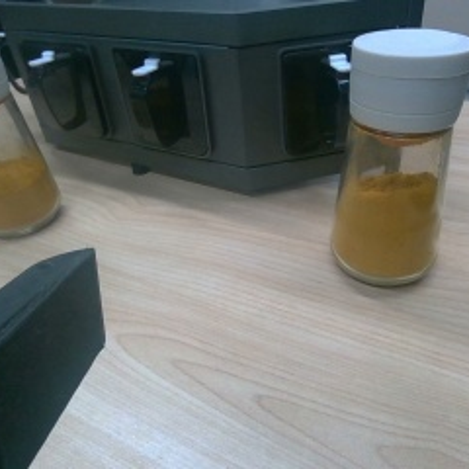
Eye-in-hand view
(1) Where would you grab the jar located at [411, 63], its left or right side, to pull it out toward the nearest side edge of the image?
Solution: right
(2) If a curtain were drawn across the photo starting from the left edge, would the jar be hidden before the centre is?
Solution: no
